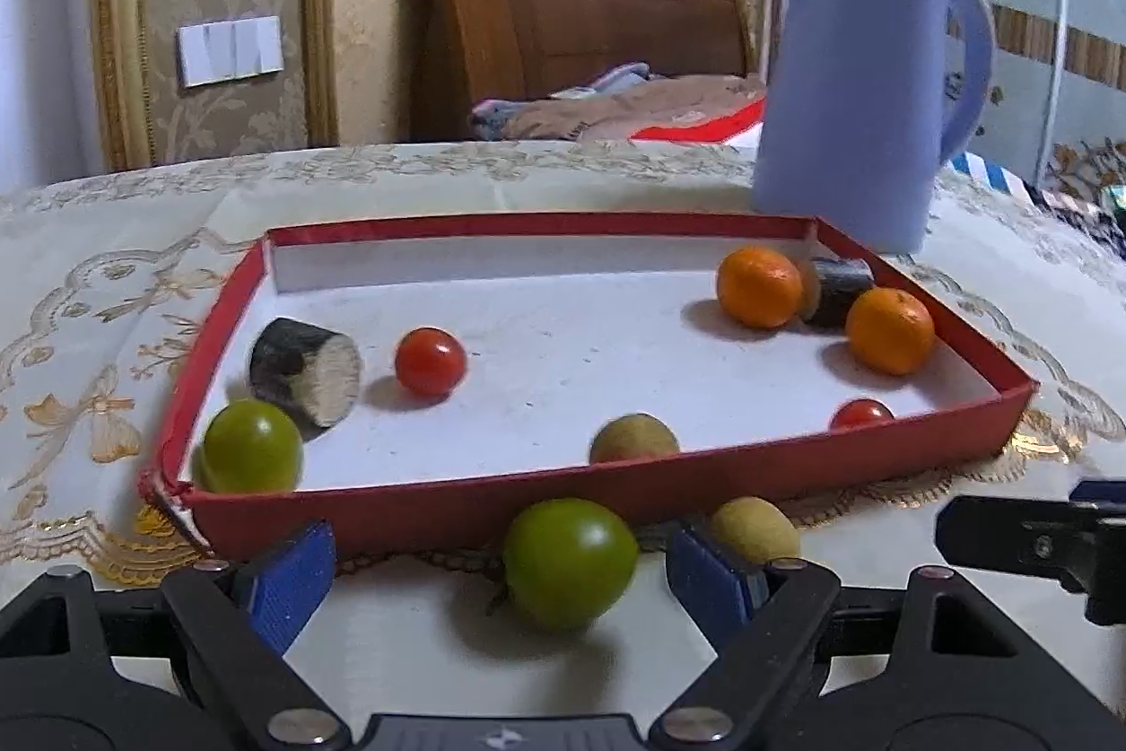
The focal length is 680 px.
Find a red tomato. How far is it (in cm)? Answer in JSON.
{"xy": [430, 363], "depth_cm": 24.4}
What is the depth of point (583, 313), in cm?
31.3
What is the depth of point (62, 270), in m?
0.365
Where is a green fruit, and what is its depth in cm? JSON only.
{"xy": [570, 557], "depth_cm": 15.6}
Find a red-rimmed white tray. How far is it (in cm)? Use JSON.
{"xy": [585, 318], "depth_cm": 30.9}
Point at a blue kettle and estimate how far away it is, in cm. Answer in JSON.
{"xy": [854, 149], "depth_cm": 40.3}
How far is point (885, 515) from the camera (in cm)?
20.0
